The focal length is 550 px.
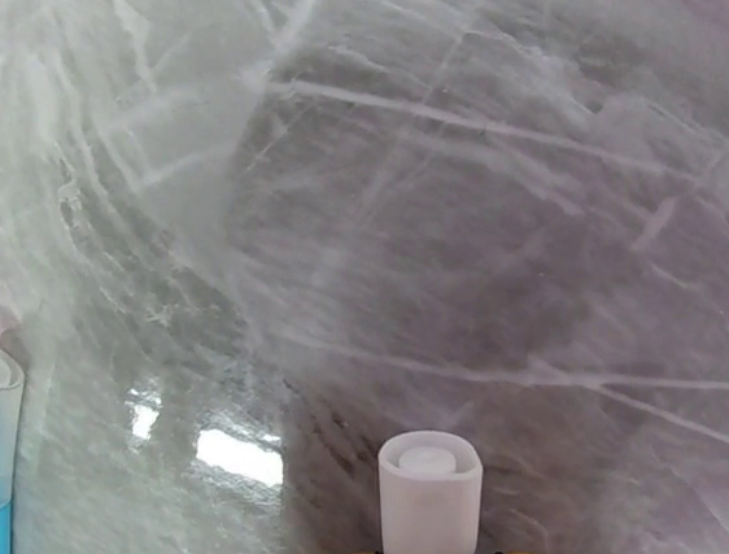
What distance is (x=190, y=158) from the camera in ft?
0.276

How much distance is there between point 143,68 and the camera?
0.270 ft

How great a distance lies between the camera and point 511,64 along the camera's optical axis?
3.01 inches

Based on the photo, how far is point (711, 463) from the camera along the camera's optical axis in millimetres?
84

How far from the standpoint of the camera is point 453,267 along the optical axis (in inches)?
3.27

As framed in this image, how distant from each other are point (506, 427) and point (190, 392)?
5.5 centimetres

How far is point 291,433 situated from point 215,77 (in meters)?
0.060

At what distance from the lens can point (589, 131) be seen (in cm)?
7.7

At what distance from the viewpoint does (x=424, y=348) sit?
3.38 inches

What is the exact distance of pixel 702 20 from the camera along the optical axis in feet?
0.231

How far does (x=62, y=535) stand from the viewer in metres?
0.104

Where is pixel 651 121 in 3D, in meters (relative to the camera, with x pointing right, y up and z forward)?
(0.044, 0.025, 0.075)

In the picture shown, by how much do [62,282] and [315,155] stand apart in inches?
2.12

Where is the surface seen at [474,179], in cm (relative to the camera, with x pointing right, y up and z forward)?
(1.6, 1.5, 8.0)

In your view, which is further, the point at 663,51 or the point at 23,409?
the point at 23,409

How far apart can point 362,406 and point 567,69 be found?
0.063m

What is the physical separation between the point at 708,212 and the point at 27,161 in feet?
0.403

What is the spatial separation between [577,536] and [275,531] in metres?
0.058

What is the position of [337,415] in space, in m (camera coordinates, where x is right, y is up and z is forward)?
(-0.005, -0.023, 0.089)

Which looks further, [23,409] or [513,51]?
[23,409]
